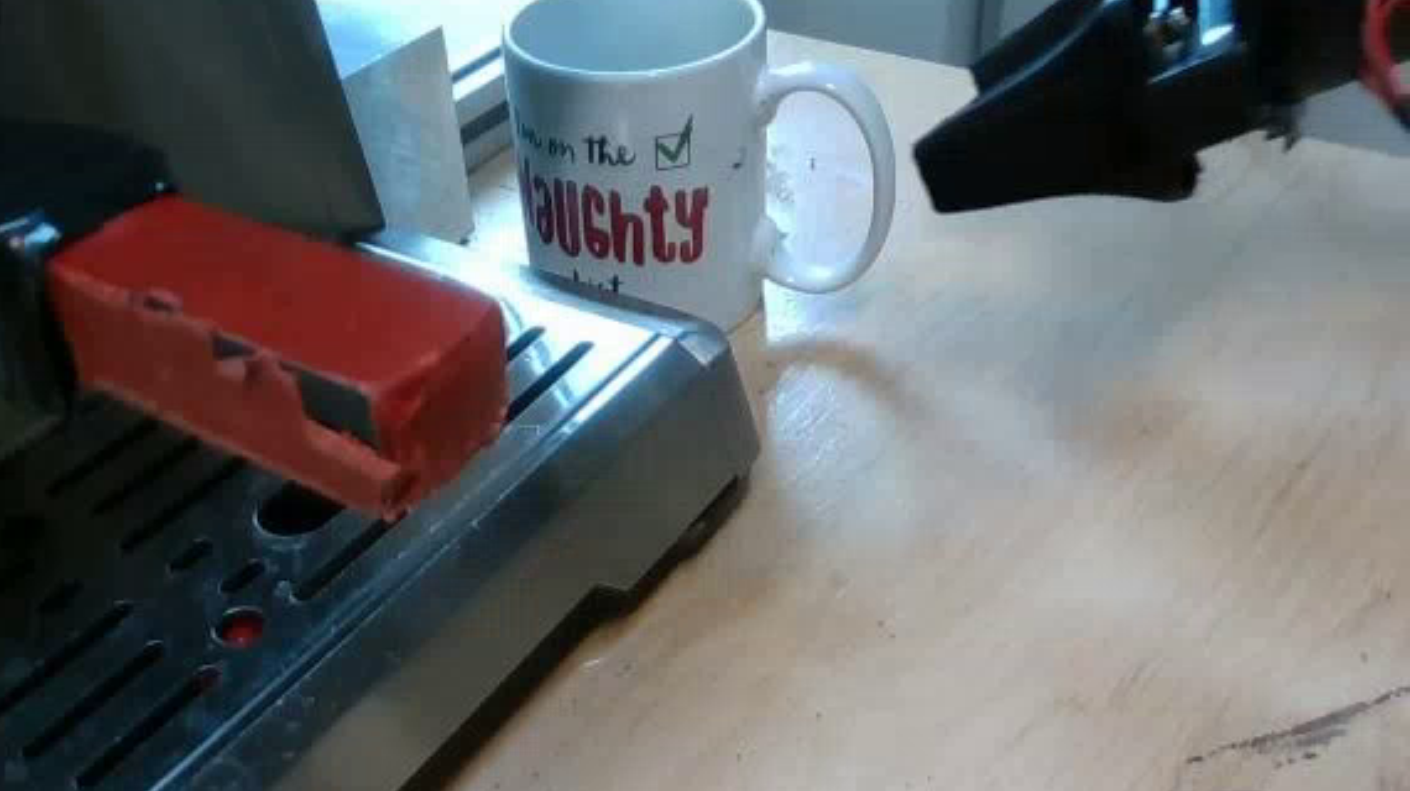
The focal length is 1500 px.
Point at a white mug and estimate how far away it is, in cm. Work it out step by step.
Pixel: (632, 139)
Opposite edges: (518, 169), (886, 125)
Size in pixels = sqrt((886 - 518)**2 + (169 - 125)**2) = 371 px
Real size ~ 11.5 cm
Distance from the camera = focal length * real size / size in pixels = 1500 * 11.5 / 371 = 46.5 cm
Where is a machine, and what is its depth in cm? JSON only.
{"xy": [174, 90], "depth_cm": 37.4}
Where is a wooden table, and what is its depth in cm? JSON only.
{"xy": [965, 683], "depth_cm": 37.6}
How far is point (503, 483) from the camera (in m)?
0.355
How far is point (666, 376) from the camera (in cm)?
39.0
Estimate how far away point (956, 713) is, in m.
0.369
